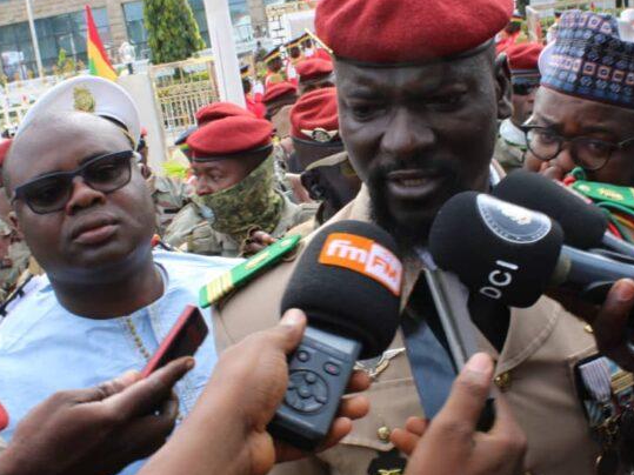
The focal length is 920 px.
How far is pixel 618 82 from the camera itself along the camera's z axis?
2.91 meters

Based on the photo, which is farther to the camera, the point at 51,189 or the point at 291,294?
the point at 51,189

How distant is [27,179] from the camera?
2.64m

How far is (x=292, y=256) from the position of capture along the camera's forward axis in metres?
2.07

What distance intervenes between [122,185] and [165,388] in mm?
1207

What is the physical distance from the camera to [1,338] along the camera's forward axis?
262 cm

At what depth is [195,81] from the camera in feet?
64.7

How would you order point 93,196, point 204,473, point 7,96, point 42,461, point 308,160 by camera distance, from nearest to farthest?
point 204,473 < point 42,461 < point 93,196 < point 308,160 < point 7,96

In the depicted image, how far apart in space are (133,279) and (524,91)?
157 inches

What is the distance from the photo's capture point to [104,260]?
8.57 ft

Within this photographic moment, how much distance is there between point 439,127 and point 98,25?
5296cm

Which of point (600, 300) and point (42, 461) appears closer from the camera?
point (600, 300)

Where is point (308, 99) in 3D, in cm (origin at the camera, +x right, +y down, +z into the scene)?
(-5, -82, 549)

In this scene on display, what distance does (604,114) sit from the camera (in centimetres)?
295

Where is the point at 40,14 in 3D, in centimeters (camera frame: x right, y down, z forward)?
(-1589, -1282, 5334)

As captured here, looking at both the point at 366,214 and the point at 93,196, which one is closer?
the point at 366,214

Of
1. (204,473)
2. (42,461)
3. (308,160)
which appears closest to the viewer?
(204,473)

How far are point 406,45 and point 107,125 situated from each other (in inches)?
49.6

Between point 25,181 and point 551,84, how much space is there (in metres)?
1.72

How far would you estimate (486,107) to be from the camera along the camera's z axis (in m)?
1.93

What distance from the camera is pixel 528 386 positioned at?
187 cm

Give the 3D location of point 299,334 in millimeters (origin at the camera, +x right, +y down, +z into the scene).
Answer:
(-26, 145, 1376)

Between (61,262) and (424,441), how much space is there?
62.4 inches
